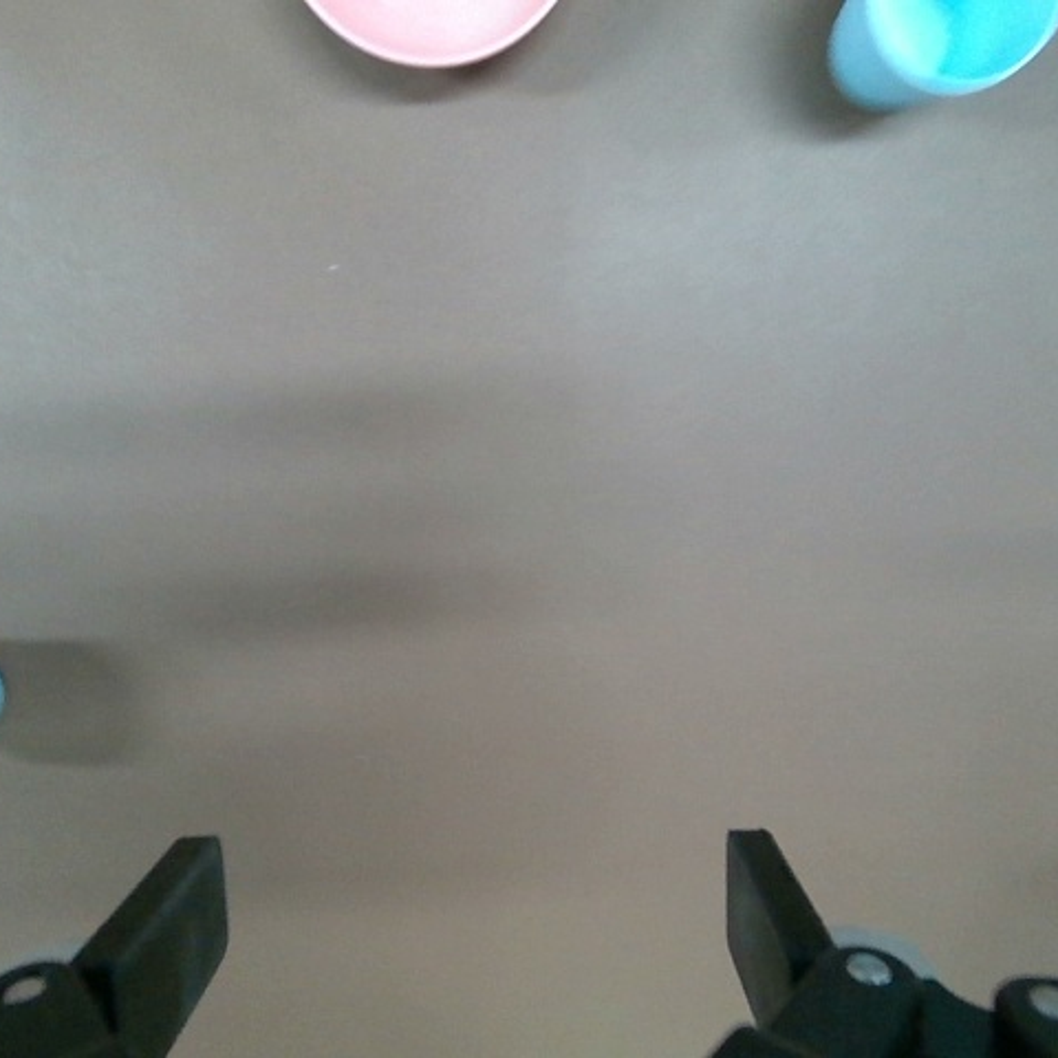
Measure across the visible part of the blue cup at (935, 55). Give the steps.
True size ≈ 8.7 cm
Opposite edges: (829, 55), (1034, 55)
Apparent size = 1034 - 829 = 205 px
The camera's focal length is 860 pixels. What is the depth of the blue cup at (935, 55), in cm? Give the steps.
Distance from the camera = focal length * true size / apparent size = 860 * 8.7 / 205 = 36.5 cm
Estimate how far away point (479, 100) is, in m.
0.409
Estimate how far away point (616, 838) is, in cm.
51.0
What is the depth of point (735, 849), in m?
0.142
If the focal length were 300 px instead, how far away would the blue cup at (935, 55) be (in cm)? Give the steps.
Distance from the camera = focal length * true size / apparent size = 300 * 8.7 / 205 = 12.7 cm
